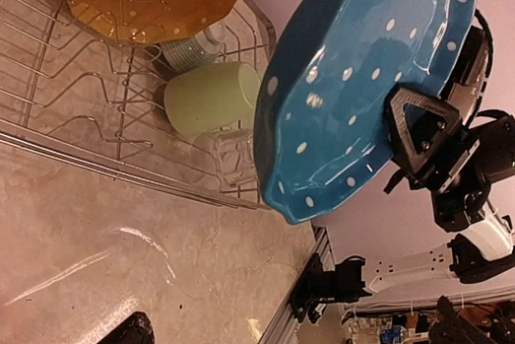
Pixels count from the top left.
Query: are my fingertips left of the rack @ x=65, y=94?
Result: Nope
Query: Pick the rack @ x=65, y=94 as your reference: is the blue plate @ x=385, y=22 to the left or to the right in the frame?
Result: right
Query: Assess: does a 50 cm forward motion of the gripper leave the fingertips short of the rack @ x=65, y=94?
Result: Nope
